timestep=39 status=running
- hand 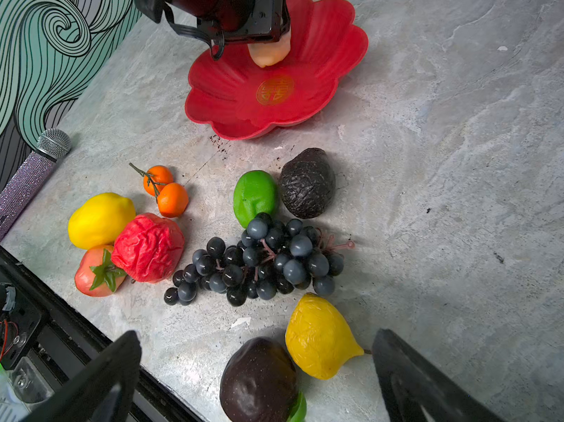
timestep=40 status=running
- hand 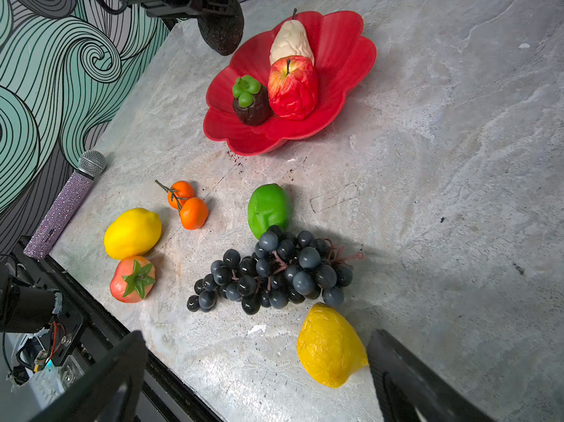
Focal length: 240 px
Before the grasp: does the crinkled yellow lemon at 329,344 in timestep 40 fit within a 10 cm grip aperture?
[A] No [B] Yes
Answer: B
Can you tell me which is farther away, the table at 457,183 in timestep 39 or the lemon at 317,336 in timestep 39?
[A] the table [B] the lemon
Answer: A
